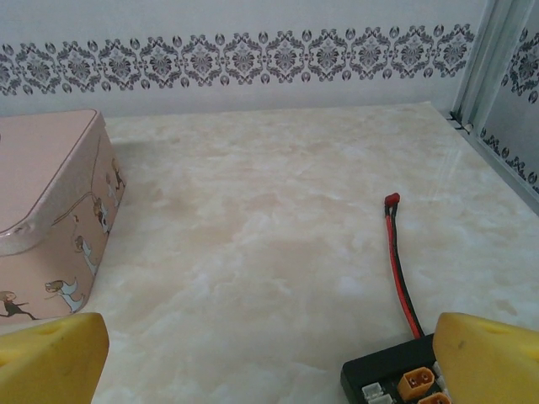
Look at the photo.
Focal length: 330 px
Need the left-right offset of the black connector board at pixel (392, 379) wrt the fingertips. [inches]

2.7in right

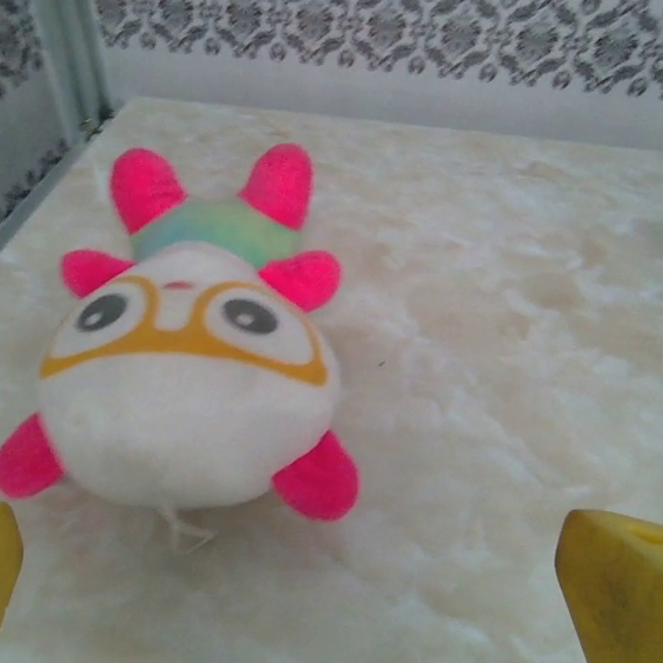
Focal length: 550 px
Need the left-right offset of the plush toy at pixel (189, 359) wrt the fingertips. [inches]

1.3in left

